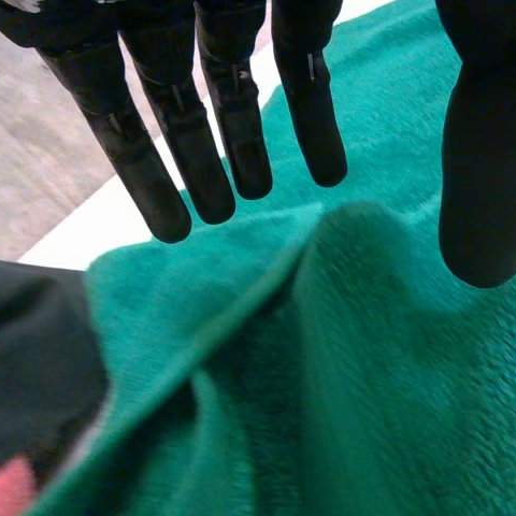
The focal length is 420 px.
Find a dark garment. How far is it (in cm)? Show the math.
Pixel: (29, 371)
Endpoints: (30, 267), (30, 456)
Size in the image = 456 - 267 = 189 px
Actual size ≈ 8.4 cm
Distance from the camera = focal length × actual size / size in the image = 420 × 8.4 / 189 = 18.7 cm
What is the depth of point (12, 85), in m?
0.510
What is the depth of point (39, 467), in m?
0.169
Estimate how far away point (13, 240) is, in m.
0.531
